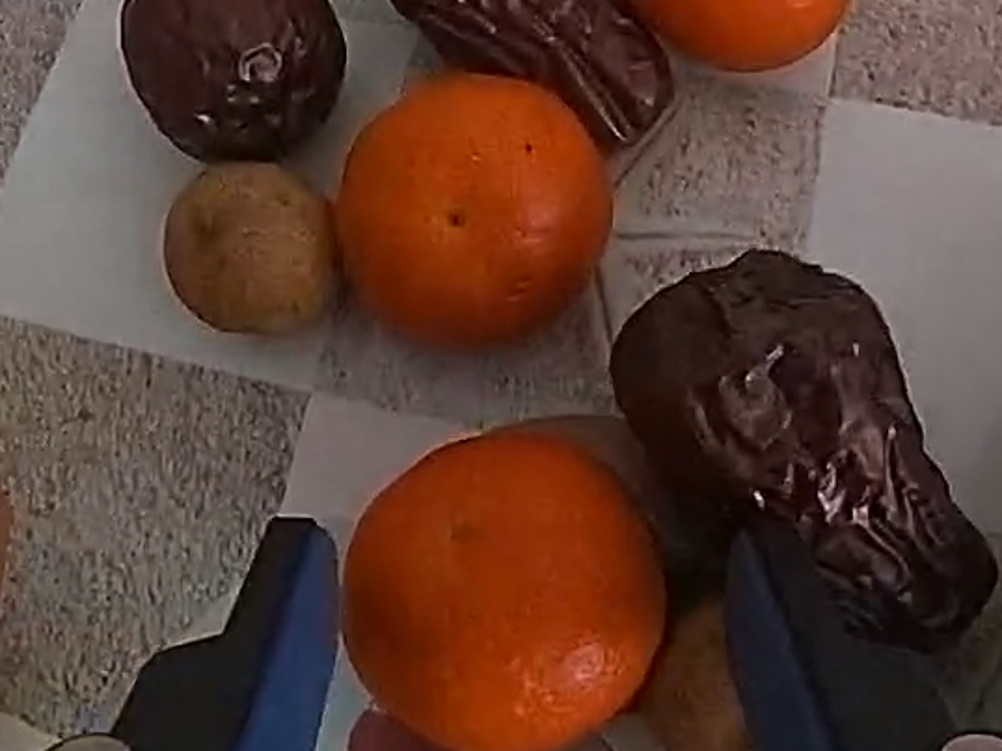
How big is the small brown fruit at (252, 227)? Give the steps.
Real span ≈ 2.3 cm
Opposite edges: (252, 163), (252, 336)
Apparent span = 336 - 163 = 173 px
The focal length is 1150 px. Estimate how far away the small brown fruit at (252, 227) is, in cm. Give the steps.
Distance from the camera = focal length * real span / apparent span = 1150 * 2.3 / 173 = 15.3 cm
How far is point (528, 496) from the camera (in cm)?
12.2
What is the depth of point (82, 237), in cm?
17.1
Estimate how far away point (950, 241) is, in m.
0.154
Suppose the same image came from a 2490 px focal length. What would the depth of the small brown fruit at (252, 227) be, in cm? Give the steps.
Distance from the camera = focal length * real span / apparent span = 2490 * 2.3 / 173 = 33.1 cm
